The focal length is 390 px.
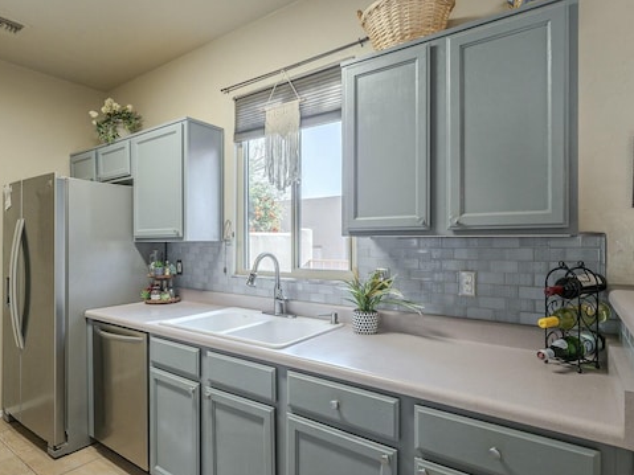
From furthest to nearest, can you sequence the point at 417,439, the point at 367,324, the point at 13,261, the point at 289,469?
the point at 13,261, the point at 367,324, the point at 289,469, the point at 417,439

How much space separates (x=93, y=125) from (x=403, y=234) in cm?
325

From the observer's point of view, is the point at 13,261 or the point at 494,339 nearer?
the point at 494,339

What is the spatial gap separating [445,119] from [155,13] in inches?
79.9

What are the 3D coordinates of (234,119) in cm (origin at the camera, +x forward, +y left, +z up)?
(270, 58, 83)

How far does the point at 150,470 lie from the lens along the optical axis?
2.05 meters

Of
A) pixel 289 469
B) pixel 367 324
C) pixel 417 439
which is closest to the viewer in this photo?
pixel 417 439

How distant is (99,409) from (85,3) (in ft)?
8.23

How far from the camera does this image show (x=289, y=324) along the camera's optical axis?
2196mm

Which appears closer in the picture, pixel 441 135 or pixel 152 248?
pixel 441 135

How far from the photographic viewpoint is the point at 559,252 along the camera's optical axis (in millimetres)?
1615

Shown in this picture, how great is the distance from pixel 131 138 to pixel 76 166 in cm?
90

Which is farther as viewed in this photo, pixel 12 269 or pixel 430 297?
pixel 12 269

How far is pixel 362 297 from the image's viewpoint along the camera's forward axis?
1.87 metres

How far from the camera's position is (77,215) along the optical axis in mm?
2411

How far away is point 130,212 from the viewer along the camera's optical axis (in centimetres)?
277

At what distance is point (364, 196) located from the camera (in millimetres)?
1747

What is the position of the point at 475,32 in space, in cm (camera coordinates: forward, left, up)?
(149, -59, 77)

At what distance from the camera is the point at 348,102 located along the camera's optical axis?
1.78 m

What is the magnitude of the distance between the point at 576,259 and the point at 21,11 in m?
3.33

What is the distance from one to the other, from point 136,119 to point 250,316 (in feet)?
6.57

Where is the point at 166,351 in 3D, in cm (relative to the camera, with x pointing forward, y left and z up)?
(196, 78, -59)

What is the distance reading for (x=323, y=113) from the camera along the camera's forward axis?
2271 mm
